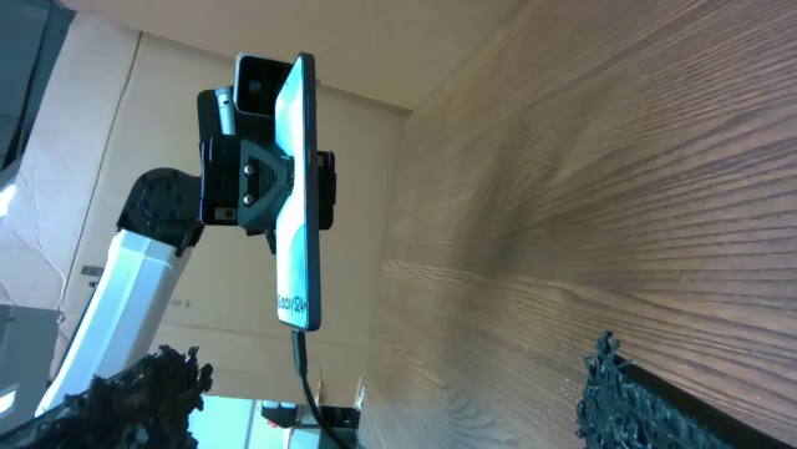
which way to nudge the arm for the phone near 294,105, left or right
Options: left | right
left
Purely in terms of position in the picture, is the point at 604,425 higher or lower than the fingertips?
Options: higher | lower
lower
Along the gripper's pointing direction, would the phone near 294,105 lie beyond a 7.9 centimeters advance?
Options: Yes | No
Yes
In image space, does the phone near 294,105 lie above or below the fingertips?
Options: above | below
above
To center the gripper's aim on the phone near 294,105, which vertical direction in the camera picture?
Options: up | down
up
